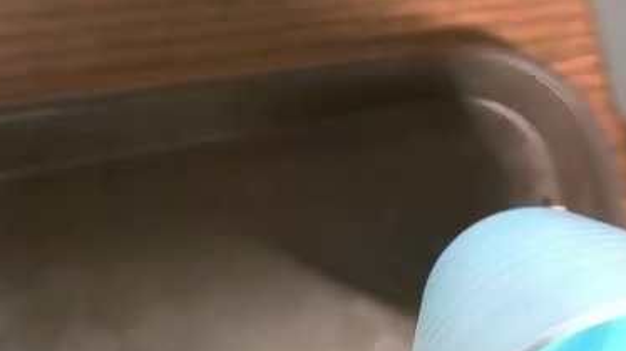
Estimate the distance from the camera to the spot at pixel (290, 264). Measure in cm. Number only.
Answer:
16.6
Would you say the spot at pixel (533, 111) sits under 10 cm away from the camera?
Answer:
No
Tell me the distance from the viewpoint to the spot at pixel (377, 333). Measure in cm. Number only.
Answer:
16.8
